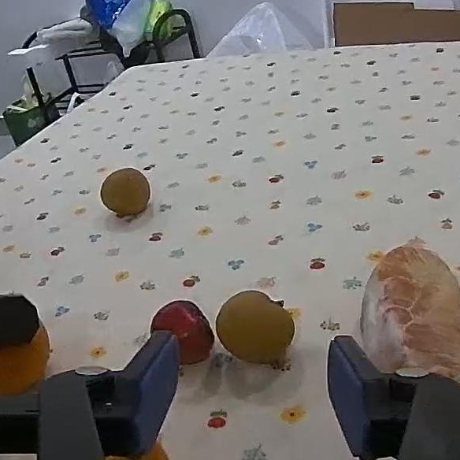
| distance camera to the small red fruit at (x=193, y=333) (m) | 0.21 |
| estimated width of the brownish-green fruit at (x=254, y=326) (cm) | 3 |
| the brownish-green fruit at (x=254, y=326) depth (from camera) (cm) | 21 |
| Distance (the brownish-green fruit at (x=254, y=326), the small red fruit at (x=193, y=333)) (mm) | 23 |
